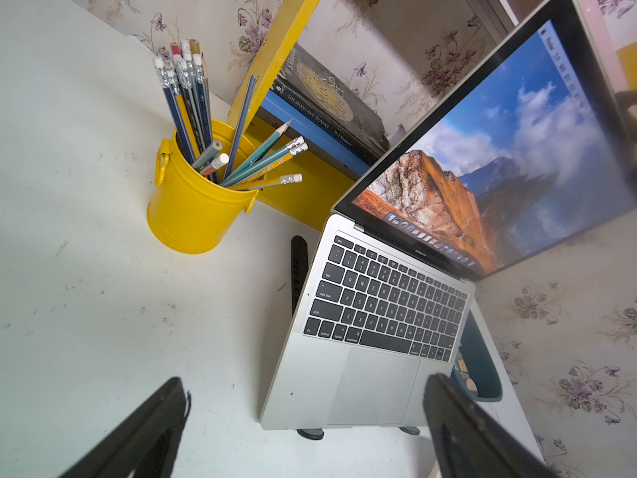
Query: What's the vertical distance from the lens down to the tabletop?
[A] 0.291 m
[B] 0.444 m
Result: A
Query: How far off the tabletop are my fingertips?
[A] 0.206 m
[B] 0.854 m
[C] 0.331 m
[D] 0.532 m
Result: A
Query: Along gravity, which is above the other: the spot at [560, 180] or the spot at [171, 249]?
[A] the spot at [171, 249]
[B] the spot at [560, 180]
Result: B
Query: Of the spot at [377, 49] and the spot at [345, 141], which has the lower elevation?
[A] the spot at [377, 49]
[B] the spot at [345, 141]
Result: B
